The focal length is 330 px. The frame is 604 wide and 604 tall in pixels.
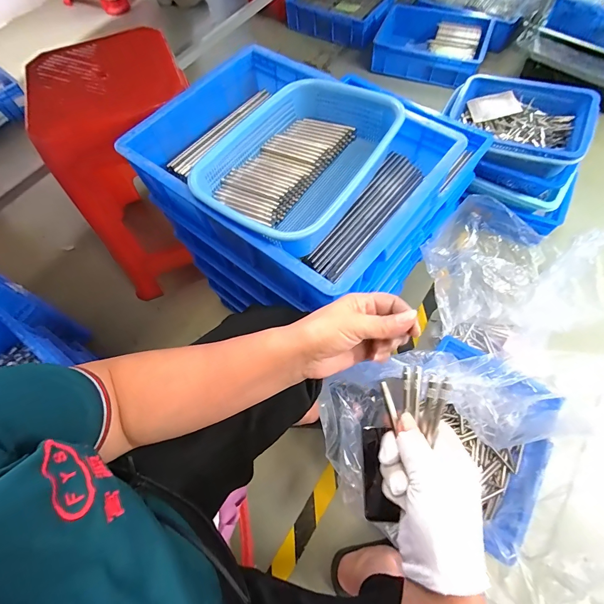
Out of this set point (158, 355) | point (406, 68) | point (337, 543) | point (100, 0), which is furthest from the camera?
point (100, 0)

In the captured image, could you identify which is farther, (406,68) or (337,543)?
(406,68)

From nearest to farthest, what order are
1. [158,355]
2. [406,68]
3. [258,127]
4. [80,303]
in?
[158,355] < [258,127] < [80,303] < [406,68]

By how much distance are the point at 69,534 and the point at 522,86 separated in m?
1.19

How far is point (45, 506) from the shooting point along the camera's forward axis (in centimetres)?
18.0

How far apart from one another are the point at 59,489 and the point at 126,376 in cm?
13.7

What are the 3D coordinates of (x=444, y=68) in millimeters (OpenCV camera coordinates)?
(533, -874, 1227)

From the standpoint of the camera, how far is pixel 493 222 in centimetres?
92.6

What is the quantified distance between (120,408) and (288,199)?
331 mm

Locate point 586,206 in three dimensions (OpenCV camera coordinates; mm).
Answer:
(794, -268, 916)

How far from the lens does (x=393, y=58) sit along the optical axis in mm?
1272

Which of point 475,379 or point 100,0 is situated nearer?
point 475,379

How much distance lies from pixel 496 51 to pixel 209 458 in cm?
177.6

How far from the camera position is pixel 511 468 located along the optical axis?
2.199 feet

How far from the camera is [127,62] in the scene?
0.70 metres

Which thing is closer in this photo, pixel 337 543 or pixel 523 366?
pixel 337 543

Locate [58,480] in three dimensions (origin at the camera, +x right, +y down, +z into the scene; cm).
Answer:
(-14.4, 10.6, 19.4)

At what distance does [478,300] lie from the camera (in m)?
0.83

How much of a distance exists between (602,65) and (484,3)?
1.787ft

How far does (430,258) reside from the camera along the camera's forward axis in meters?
0.79

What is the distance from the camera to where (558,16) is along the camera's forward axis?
1062 millimetres

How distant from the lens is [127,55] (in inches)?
27.06

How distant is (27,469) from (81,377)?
12.5 centimetres
